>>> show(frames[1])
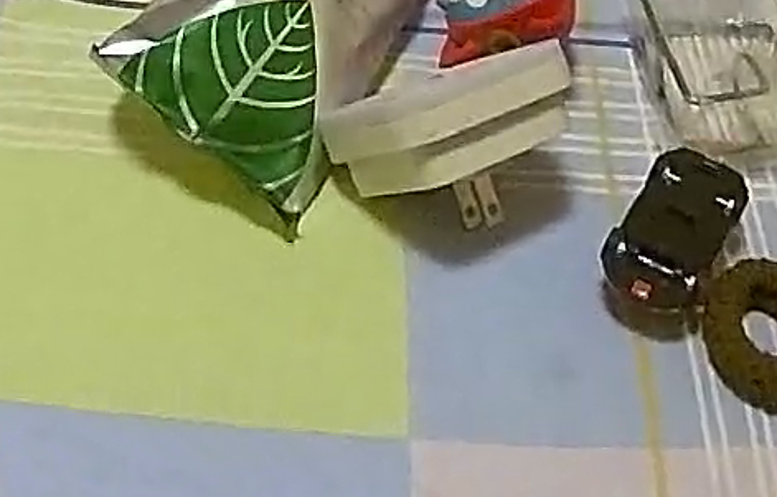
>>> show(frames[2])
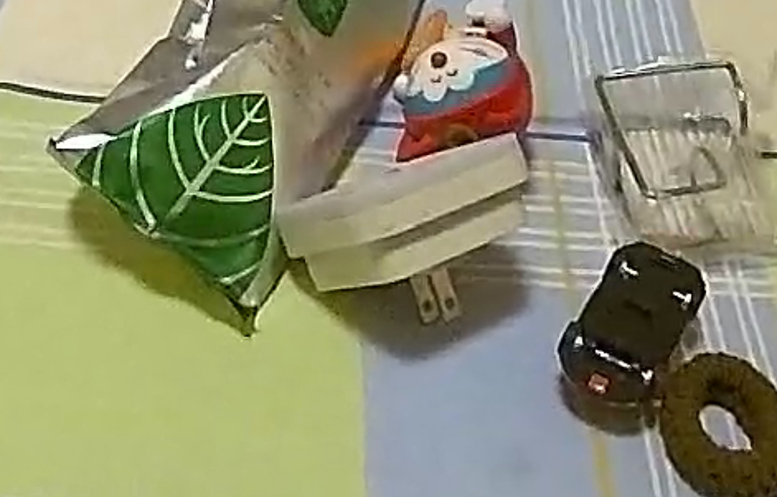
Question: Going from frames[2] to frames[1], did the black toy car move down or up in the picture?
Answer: up

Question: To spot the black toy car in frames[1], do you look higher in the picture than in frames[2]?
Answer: yes

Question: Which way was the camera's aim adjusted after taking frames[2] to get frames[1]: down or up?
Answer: down

